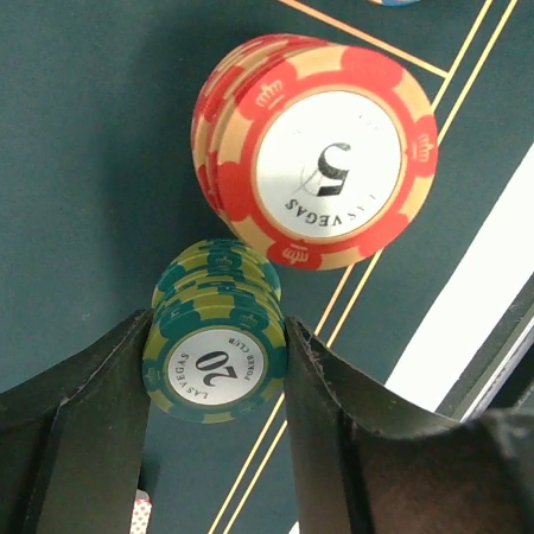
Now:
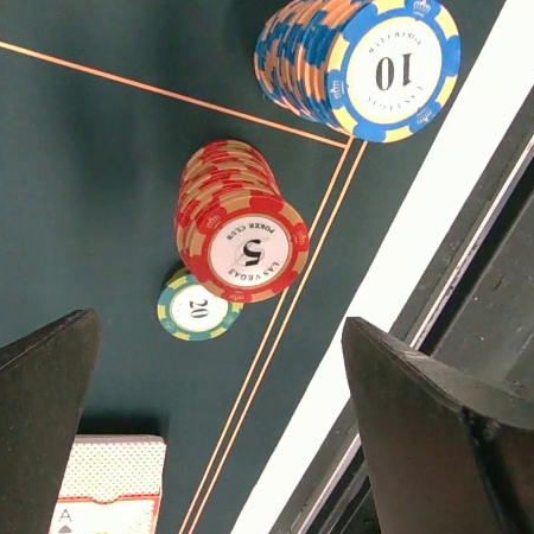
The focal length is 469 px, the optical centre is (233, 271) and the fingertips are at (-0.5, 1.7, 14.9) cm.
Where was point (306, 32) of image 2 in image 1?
out of view
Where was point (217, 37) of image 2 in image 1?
out of view
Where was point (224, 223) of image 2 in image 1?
[289, 99]
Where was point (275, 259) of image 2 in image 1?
[373, 188]
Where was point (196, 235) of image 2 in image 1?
[233, 122]
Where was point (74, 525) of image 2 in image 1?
out of view
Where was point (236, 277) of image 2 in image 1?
[299, 216]
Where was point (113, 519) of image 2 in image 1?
out of view
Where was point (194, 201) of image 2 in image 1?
[233, 69]
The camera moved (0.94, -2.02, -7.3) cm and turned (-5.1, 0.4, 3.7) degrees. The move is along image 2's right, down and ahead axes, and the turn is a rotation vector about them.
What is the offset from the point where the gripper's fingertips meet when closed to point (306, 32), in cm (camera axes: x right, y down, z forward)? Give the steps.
Match in image 1: out of view, so can't triangulate
Depth ~ 13.4 cm
Right of the camera = (x - centre x) * depth / focal length = (306 - 233) * 13.4 / 469 = 2.1 cm
Down from the camera = (y - centre y) * depth / focal length = (32 - 271) * 13.4 / 469 = -6.8 cm
From the fingertips = (right, down, depth) - fingertips = (2.1, -6.8, 13.4) - (-0.5, 1.7, 14.9) = (2.6, -8.5, -1.5) cm
Between the fingers? no
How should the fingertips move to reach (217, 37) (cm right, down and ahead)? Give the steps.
Match in image 1: out of view, so can't triangulate
Depth ~ 17.9 cm
Right of the camera = (x - centre x) * depth / focal length = (217 - 233) * 17.9 / 469 = -0.6 cm
Down from the camera = (y - centre y) * depth / focal length = (37 - 271) * 17.9 / 469 = -8.9 cm
From the fingertips = (right, down, depth) - fingertips = (-0.6, -8.9, 17.9) - (-0.5, 1.7, 14.9) = (-0.1, -10.6, 3.0) cm
Between the fingers? no
